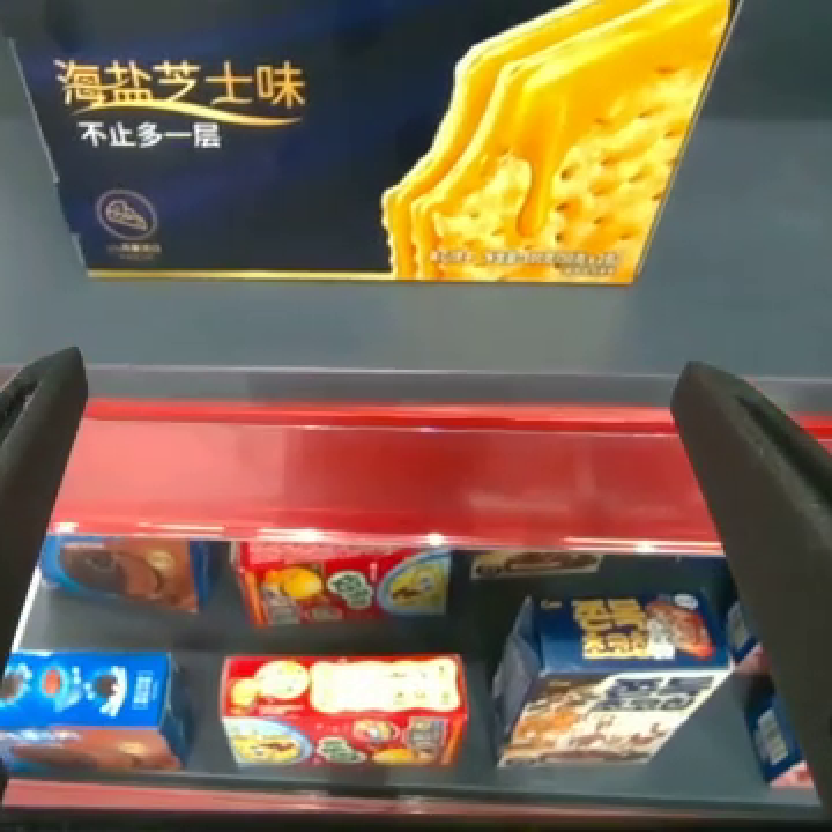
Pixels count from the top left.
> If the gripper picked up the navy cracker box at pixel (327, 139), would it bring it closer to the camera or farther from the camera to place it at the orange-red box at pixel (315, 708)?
Farther
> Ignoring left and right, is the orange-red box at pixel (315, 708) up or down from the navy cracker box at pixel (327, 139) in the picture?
Down
